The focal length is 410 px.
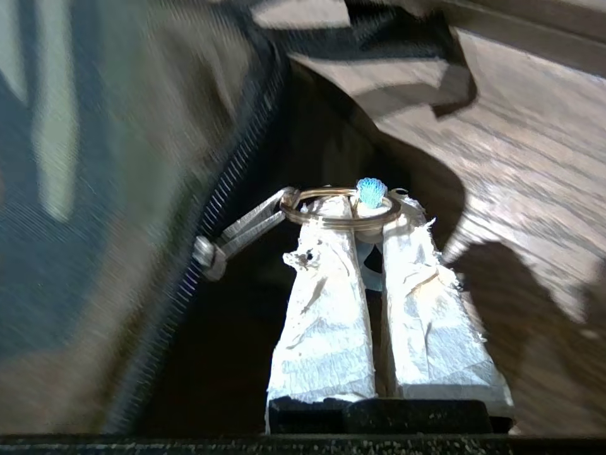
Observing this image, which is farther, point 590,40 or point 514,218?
point 514,218

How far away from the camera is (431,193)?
260 millimetres

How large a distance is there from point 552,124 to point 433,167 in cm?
7.2

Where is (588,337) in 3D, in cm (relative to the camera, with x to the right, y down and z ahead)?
(15.8, 6.1, 21.2)

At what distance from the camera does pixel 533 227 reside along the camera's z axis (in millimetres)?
231

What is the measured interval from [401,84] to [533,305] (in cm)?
16.6

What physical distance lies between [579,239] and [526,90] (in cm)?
9.4

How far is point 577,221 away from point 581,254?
0.063ft

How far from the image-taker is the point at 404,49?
262 mm

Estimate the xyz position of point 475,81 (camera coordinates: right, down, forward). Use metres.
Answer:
(0.109, -0.093, 0.250)

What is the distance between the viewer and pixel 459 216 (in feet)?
0.822

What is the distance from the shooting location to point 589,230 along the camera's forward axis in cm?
21.8

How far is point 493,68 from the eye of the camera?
0.798 ft

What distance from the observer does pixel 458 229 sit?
0.250 meters

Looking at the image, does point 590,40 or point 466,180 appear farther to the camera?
point 466,180

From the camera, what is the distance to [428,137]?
10.41 inches

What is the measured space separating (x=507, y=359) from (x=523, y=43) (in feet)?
0.608

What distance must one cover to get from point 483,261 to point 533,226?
35 millimetres

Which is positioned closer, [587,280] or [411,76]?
[587,280]

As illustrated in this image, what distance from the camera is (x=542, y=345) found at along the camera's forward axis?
0.223 m

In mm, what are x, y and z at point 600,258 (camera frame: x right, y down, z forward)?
(165, 17, 214)
